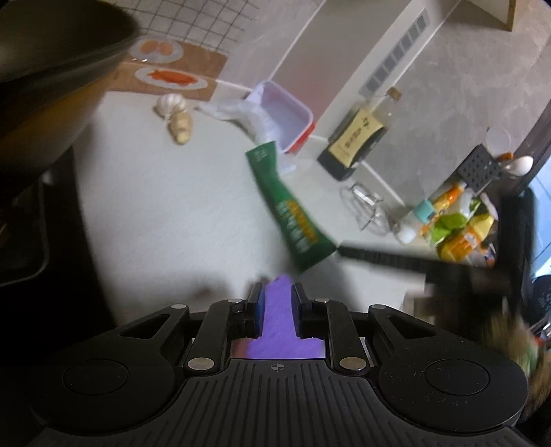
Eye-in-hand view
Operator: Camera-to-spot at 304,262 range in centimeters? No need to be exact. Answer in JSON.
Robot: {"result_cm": 31}
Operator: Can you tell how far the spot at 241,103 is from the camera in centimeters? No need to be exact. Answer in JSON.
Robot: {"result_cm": 47}
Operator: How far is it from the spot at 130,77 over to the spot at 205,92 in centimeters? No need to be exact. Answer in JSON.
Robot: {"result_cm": 18}
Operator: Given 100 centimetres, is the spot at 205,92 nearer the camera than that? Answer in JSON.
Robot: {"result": true}
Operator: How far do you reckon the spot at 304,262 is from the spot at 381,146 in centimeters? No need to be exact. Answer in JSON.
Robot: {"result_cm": 48}
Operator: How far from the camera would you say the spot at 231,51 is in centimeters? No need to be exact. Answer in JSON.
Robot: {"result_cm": 46}
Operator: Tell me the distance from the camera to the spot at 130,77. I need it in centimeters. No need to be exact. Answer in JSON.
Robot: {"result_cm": 35}
